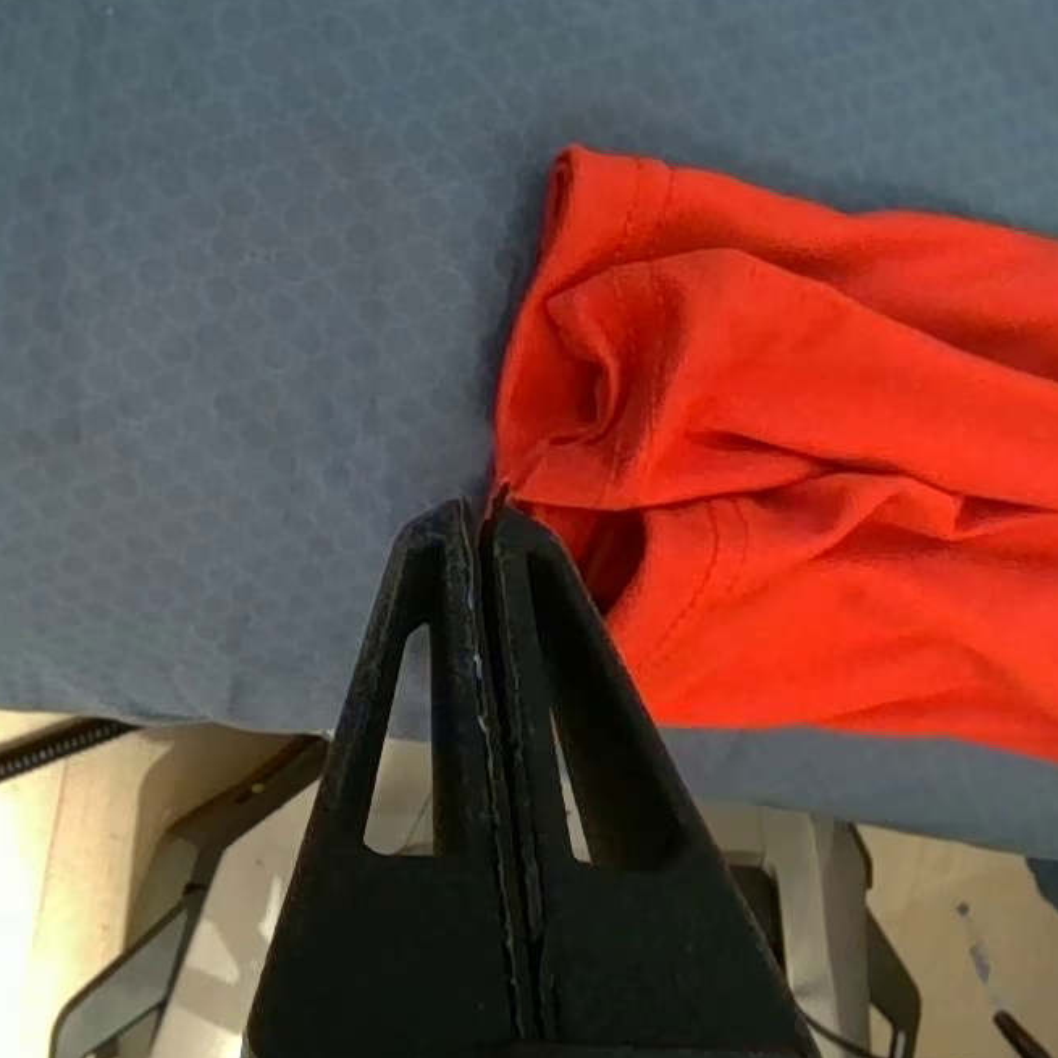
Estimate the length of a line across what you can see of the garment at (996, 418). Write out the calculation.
Real size ≈ 12.8 cm
Edge pixels: (933, 739), (1032, 237)
Apparent size = sqrt((1032 - 933)^2 + (739 - 237)^2) = 512 px
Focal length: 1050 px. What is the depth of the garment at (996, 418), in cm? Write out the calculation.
Distance = focal length * real size / apparent size = 1050 * 12.8 / 512 = 26.2 cm
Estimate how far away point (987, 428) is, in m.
0.24
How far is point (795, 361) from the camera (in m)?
0.22
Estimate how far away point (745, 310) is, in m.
0.21
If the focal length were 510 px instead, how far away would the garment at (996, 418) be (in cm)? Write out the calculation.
Distance = focal length * real size / apparent size = 510 * 12.8 / 512 = 12.8 cm
